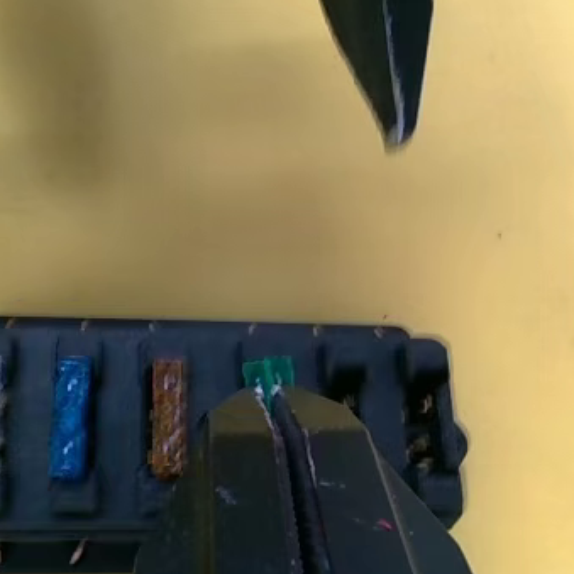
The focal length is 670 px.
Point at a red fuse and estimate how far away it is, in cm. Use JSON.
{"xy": [170, 393], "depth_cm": 11.5}
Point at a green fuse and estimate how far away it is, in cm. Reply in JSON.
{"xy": [268, 371], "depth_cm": 11.9}
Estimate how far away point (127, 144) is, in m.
0.155
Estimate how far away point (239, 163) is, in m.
0.156
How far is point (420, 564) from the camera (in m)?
0.063
